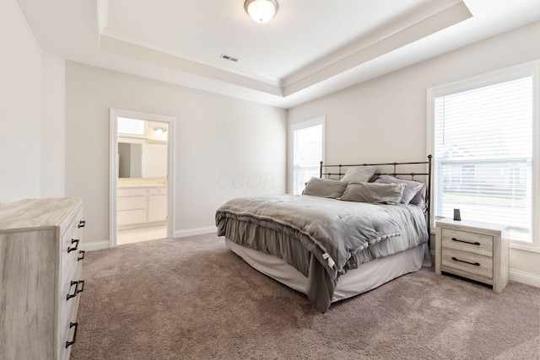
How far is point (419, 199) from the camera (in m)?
3.016
